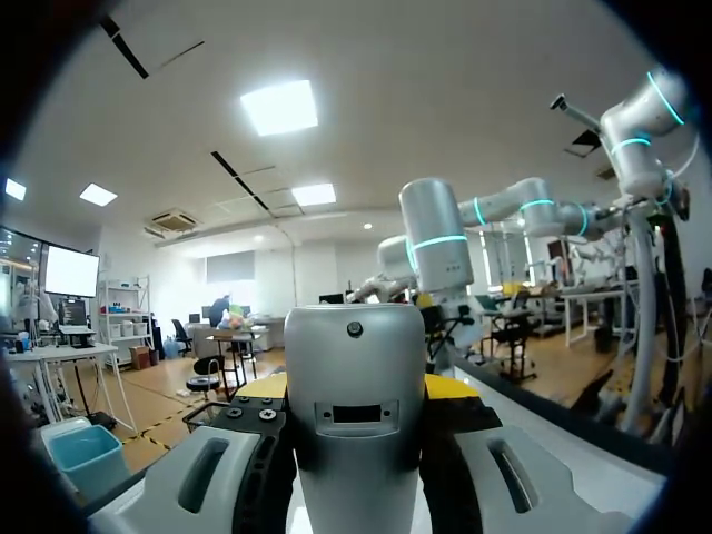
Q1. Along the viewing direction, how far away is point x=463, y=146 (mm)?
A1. about 2313mm

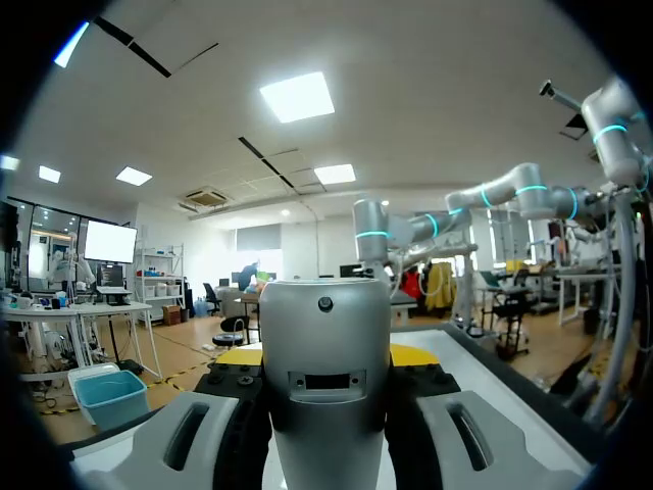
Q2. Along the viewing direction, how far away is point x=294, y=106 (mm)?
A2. about 1738mm

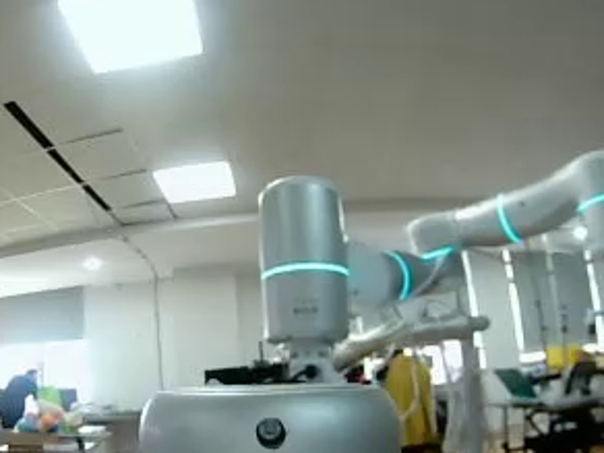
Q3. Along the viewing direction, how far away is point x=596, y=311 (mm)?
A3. about 4273mm

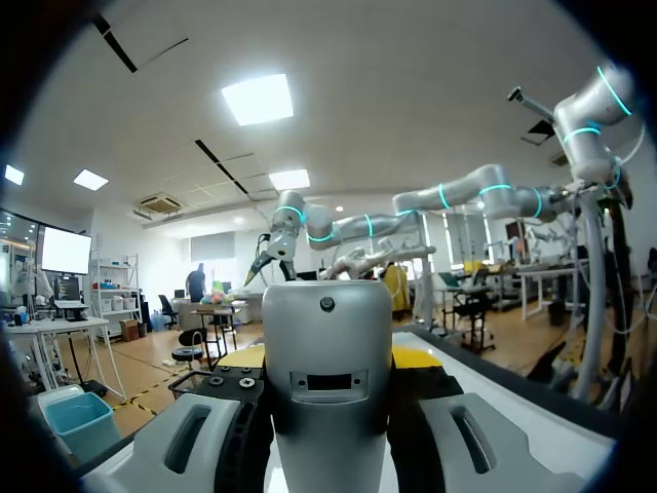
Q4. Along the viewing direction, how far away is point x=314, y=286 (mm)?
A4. about 78mm

